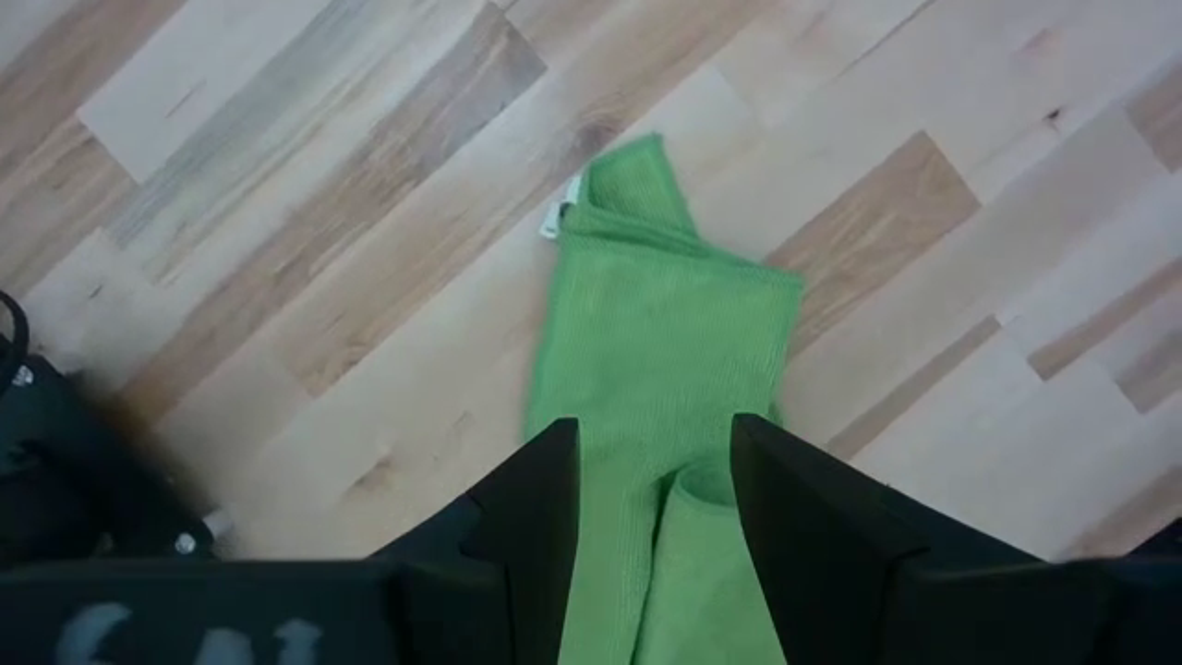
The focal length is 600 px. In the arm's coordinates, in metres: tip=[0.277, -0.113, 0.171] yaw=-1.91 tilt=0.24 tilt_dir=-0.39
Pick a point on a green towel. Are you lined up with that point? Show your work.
Green towel: at (671, 320)
Where the gripper would land: (616, 340)
Error right in the picture ≈ 0.025 m
Error up in the picture ≈ 0.009 m
Picture right, in the arm's axes = (cos(yaw), sin(yaw)) = (cos(-1.91), sin(-1.91)) = (-0.333, -0.943)
Picture up, in the arm's axes = (-sin(yaw), cos(yaw)) = (0.943, -0.333)
Move = error right * picture right + error up * picture up = 0.025 * (-0.333, -0.943) + 0.009 * (0.943, -0.333) = (0.000, -0.027) m
New position = tip + move = (0.277, -0.113) + (0.000, -0.027) = (0.277, -0.140) m
Length of the move = sqrt(0.000^2 + (-0.027)^2) = 0.027 m
Lined up (within 0.02 m)? 0.027 >= 0.02, so no
